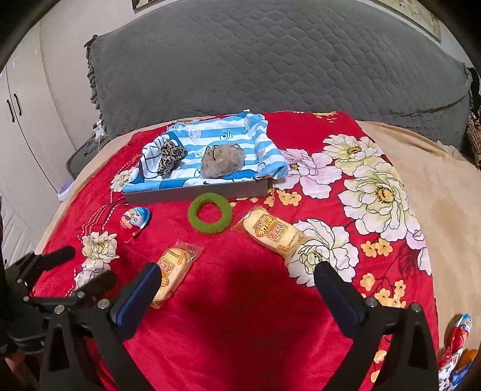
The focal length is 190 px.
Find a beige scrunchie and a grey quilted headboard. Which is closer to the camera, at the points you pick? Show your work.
Beige scrunchie: at (222, 159), depth ≈ 33.7 cm
Grey quilted headboard: at (270, 66), depth ≈ 50.2 cm
Comparison: 33.7 < 50.2
Closer: beige scrunchie
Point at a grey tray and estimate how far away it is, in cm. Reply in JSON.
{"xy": [195, 192], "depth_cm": 31.9}
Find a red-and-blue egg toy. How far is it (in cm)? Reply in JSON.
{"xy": [133, 221], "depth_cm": 29.5}
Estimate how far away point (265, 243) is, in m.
0.228
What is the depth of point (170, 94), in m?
0.601
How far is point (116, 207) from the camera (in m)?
0.342
